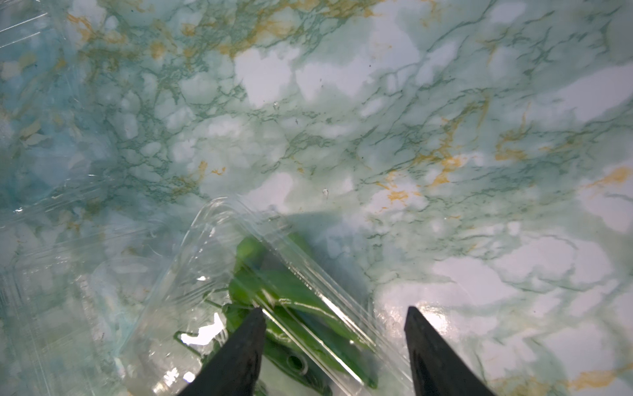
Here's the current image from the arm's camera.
**Question:** The container seen at (350, 355) — left of the gripper or not? Yes or no?
**Answer:** No.

**Question:** For alignment with the container seen at (350, 355), how much vertical motion in the tool frame does the gripper need?
**Answer:** Down by 84 millimeters.

**Question:** After a 20 millimeters push forward along its pointing axis, is the end effector still shy of the container seen at (350, 355)? Yes or no?
**Answer:** Yes.

